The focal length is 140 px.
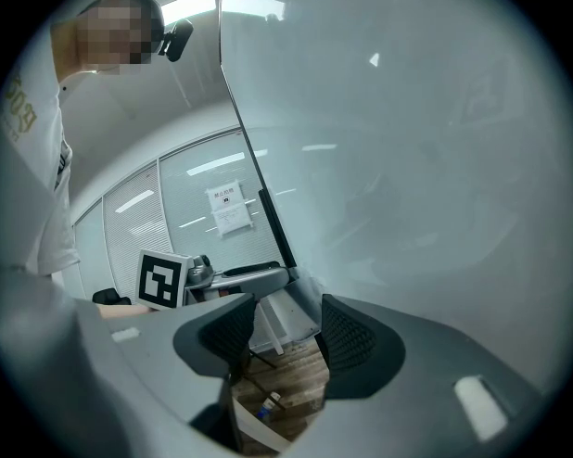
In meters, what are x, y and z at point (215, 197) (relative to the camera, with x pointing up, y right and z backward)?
(0.287, -0.653, -1.200)

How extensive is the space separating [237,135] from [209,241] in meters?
1.120

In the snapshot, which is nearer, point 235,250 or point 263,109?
point 263,109

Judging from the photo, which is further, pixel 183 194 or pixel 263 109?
pixel 183 194

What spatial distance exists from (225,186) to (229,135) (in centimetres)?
59.8

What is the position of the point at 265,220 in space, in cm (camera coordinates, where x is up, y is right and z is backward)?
(8.0, -19.0, -126.2)

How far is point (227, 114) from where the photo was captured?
4.165 feet

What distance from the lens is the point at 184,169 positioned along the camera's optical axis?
117.9cm

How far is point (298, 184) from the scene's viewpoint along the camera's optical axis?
147 mm

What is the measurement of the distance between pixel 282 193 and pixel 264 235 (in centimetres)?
107.2

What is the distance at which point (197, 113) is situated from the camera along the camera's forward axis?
4.017 ft

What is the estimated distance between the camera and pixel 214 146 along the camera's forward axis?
124.0 centimetres

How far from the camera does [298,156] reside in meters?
0.126

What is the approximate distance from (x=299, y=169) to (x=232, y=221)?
118.6cm

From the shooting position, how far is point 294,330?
0.559ft

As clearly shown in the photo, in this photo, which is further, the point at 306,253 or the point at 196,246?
the point at 196,246

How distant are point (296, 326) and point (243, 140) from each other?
160.9 cm

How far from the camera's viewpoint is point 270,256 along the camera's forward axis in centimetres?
123.9

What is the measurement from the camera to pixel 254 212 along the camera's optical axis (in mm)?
1250

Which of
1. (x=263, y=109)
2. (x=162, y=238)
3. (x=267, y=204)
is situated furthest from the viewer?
(x=162, y=238)

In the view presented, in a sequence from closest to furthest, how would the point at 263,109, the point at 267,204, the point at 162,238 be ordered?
1. the point at 263,109
2. the point at 267,204
3. the point at 162,238

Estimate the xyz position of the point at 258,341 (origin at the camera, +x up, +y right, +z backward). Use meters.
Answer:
(-1.064, -0.269, -1.100)
